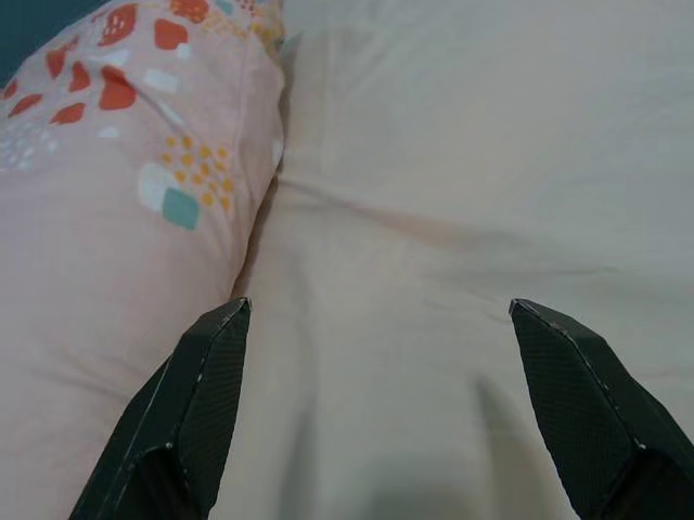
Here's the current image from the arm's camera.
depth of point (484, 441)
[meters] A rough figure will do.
0.14 m

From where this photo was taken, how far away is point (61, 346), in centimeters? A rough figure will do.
18 cm

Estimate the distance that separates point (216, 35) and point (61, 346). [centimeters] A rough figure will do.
26 cm

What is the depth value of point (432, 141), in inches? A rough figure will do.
10 in

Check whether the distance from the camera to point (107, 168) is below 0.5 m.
yes

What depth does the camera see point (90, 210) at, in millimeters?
216 mm

